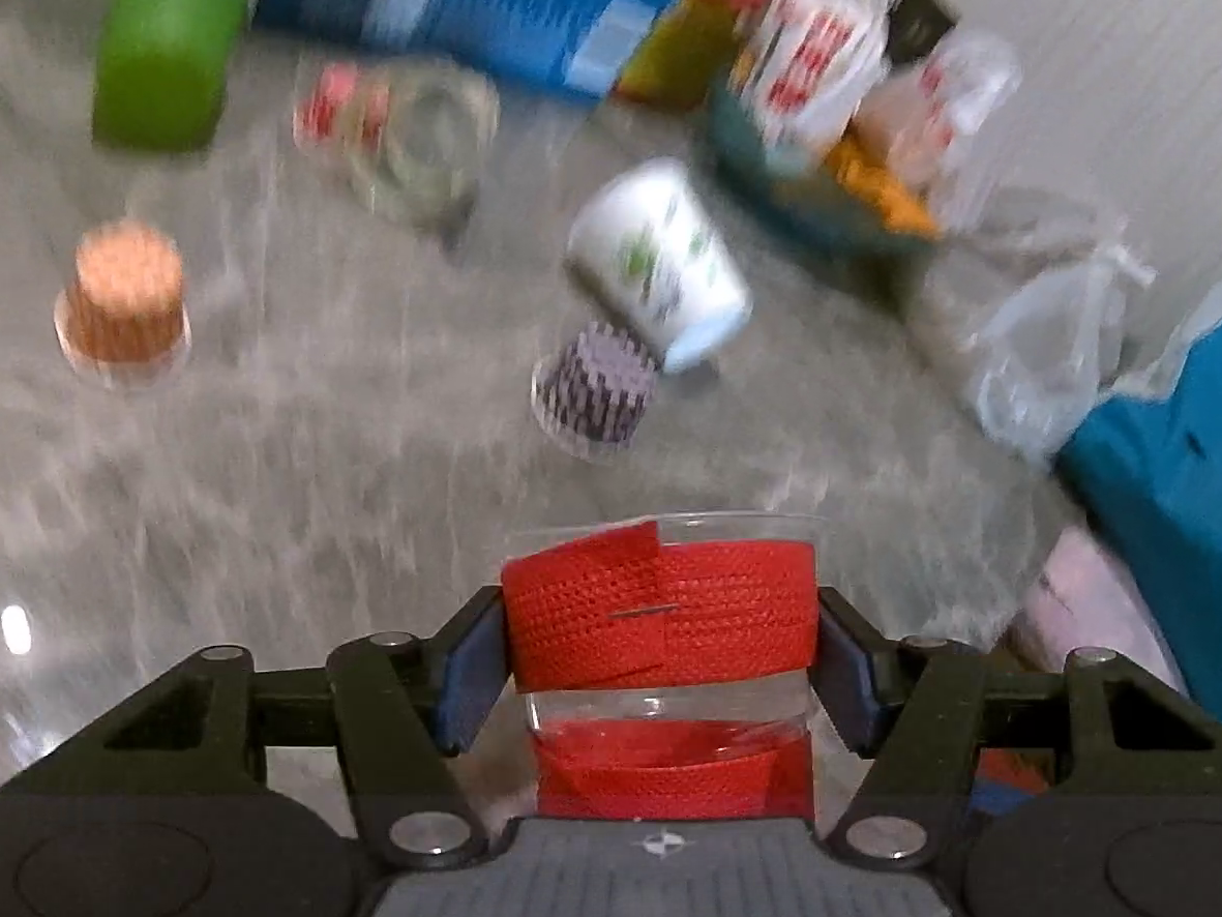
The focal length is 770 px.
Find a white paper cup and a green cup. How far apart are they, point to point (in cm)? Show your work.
White paper cup: pixel (642, 242), depth ≈ 35.1 cm
Green cup: pixel (176, 18), depth ≈ 23.8 cm
Gap in the image plane ≈ 20.7 cm
Depth gap = 35.1 - 23.8 = 11.3 cm
Distance = √(gap in the image plane² + depth gap²) = √(20.7² + 11.3²) = 23.6 cm
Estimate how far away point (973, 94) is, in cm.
53.4
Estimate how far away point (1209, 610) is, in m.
0.518
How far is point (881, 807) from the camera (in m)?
0.063
